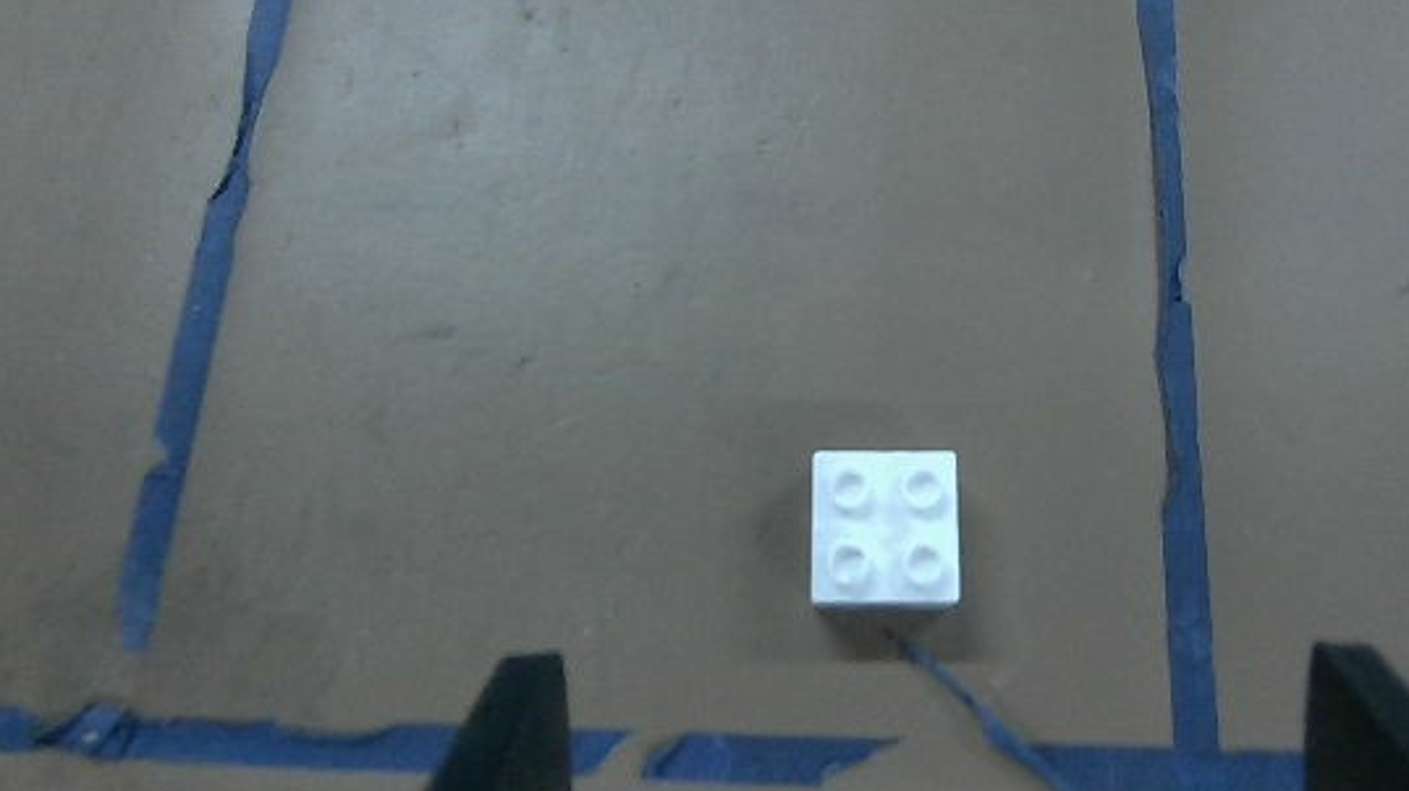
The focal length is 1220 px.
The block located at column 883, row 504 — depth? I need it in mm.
Its depth is about 264 millimetres.
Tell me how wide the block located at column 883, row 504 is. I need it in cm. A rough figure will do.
Close to 3 centimetres.
